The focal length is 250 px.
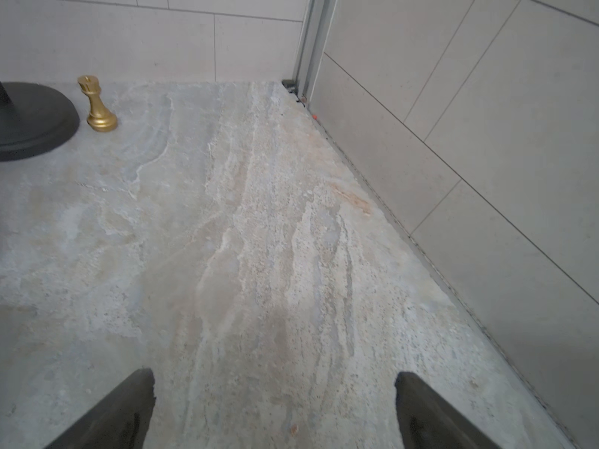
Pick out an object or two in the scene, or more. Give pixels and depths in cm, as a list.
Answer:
- black round stand (2, 121): 21.9 cm

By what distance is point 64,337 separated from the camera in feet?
0.474

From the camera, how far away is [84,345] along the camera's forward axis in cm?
14.5

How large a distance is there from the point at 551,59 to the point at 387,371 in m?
0.252

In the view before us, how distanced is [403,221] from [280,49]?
0.327 metres

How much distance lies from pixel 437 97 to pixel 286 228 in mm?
213

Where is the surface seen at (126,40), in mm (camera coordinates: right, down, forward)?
(-232, -229, 322)

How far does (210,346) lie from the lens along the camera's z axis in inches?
6.46

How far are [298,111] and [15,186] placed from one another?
337mm

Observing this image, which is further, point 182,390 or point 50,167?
point 50,167

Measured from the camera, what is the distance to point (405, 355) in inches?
7.72

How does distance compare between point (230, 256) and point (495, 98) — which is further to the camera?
point (495, 98)

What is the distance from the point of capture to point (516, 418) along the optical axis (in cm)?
18.9

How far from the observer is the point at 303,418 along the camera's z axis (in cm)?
15.4

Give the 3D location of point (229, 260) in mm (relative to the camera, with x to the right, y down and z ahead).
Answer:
(-61, 29, 208)

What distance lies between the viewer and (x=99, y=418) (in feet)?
0.198

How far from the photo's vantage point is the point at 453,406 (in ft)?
0.601

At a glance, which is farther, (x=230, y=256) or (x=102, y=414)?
(x=230, y=256)
